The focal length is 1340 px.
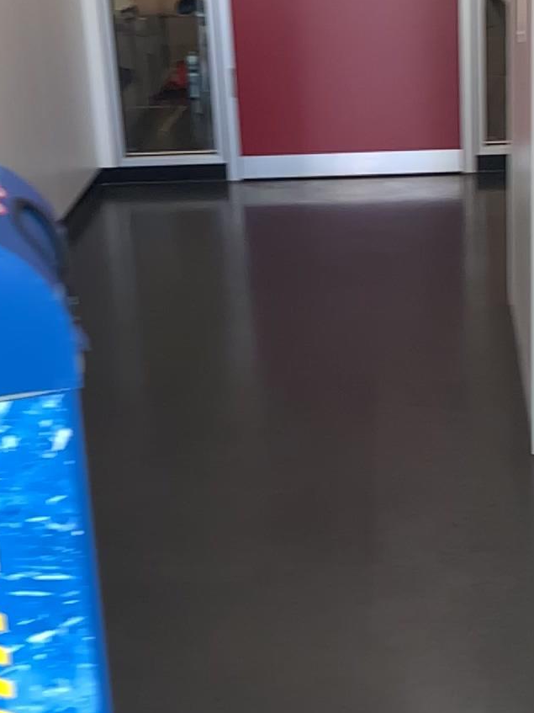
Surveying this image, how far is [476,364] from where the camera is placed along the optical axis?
373 centimetres

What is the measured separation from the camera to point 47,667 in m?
1.83

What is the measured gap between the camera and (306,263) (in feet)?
14.9

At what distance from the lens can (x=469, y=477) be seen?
3.15 metres

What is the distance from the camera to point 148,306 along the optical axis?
4.24m

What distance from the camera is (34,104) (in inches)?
191

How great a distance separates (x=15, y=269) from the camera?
164 cm

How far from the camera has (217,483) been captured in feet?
10.5

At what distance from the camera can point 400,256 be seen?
14.9ft
